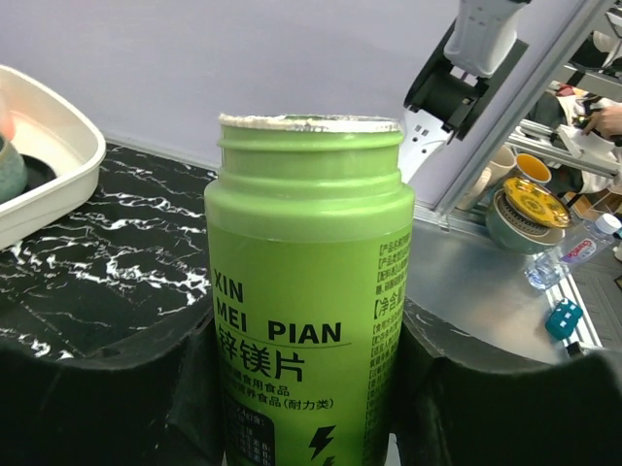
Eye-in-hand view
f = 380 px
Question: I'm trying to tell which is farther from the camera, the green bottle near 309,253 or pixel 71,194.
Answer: pixel 71,194

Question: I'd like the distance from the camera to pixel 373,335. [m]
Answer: around 0.086 meters

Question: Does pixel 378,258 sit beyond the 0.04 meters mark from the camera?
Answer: yes

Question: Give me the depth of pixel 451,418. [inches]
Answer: around 2.5 inches

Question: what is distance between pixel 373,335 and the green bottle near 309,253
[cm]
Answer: around 2.7 centimeters

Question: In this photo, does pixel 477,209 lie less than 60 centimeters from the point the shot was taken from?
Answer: no

